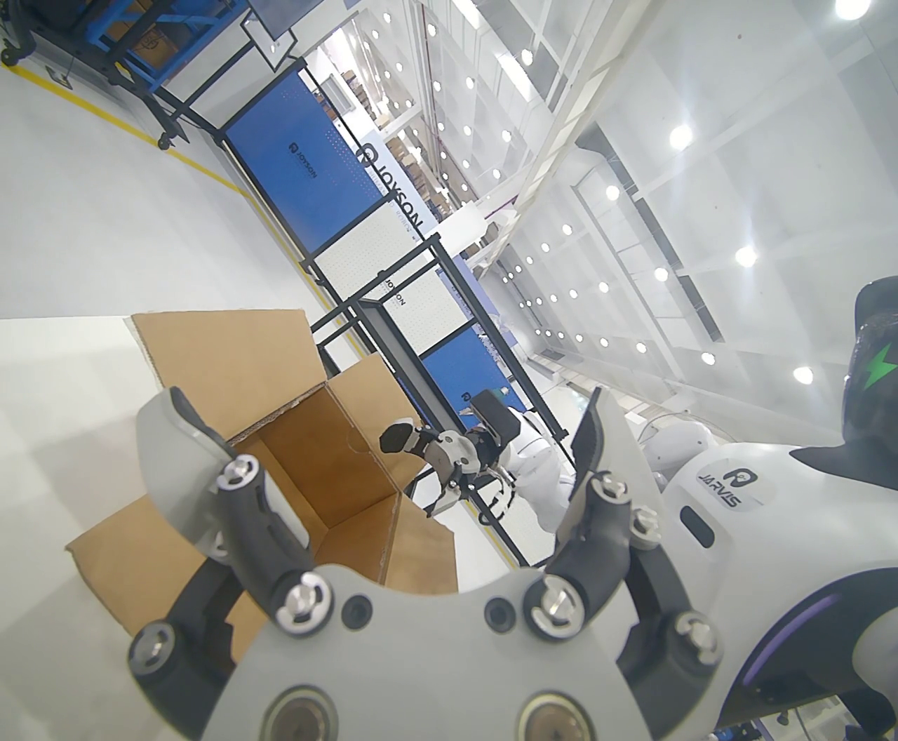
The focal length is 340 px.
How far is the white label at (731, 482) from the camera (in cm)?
40.5
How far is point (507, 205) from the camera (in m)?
6.003
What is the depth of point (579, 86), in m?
3.869
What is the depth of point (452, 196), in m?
6.158
